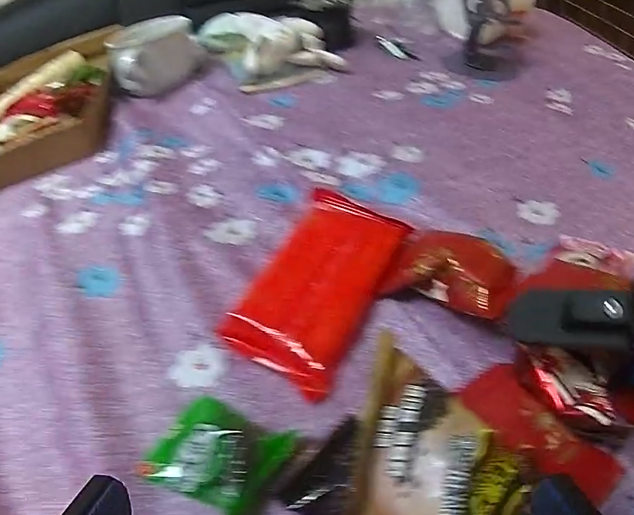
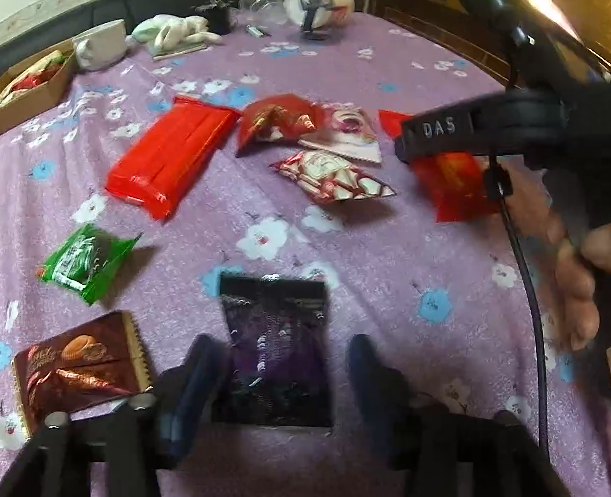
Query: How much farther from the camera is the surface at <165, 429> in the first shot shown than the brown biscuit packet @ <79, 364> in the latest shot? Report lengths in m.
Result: 0.091 m.
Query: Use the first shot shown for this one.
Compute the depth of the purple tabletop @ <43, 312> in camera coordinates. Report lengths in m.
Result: About 0.237 m.
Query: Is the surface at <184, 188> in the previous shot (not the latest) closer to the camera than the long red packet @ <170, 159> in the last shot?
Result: No.
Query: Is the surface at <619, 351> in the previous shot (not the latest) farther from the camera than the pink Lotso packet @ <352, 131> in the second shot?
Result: No.
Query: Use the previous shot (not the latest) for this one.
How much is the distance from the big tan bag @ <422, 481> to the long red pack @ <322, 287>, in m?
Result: About 0.116 m.
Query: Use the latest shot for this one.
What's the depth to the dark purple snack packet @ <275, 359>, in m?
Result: About 0.116 m.
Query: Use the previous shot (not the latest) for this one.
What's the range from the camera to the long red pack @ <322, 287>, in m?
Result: About 0.218 m.
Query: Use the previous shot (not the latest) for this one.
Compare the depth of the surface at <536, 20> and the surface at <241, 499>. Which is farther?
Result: The surface at <536, 20>.
